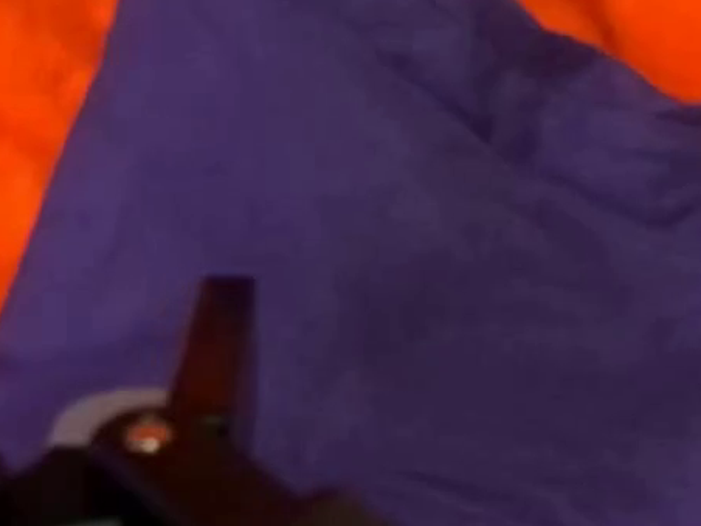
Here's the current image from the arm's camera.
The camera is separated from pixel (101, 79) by 0.211 metres.
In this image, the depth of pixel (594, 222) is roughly 0.211 metres.
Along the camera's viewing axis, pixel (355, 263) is 0.197 metres out.
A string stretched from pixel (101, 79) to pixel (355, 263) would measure 0.060 metres.
